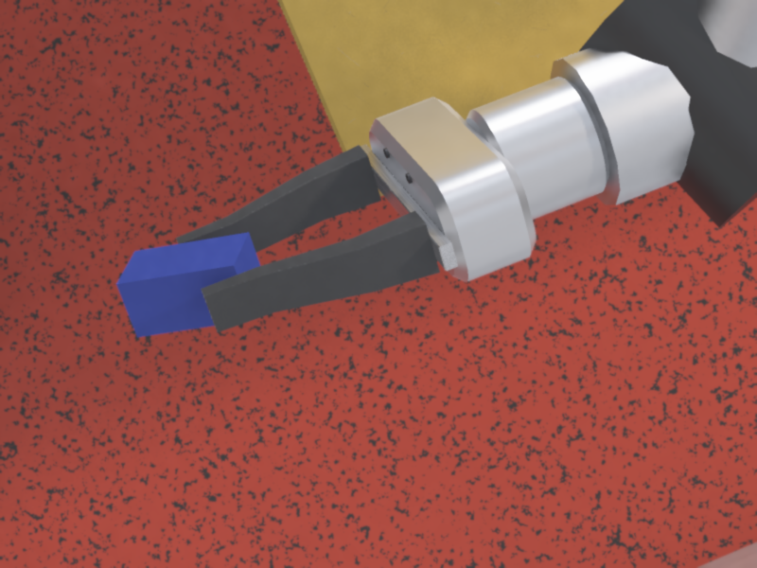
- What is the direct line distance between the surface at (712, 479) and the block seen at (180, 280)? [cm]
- 102 centimeters
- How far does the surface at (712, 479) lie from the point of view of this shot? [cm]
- 167 centimeters
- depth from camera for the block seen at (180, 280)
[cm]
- 75 centimeters
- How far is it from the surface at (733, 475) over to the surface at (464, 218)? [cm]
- 101 centimeters
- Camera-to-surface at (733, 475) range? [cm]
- 166 centimeters
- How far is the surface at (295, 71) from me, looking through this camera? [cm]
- 174 centimeters
